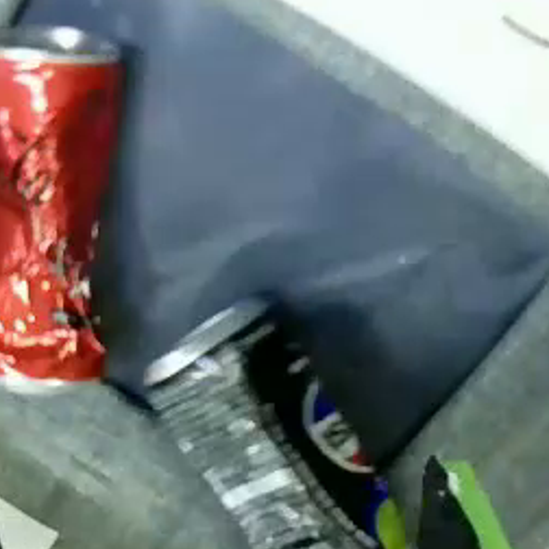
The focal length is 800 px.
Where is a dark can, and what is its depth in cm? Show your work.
Position in the image: (277, 452)
Edge pixels: (223, 505), (343, 419)
Span in the image = √((343 - 223)² + (505 - 419)²) = 148 px
True span ≈ 5.5 cm
Depth = focal length × true span / span in the image = 800 × 5.5 / 148 = 29.7 cm
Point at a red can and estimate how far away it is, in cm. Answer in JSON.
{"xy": [38, 212], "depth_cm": 25.3}
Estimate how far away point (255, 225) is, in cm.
28.6
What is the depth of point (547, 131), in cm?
15.4
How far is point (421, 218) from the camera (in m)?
0.266
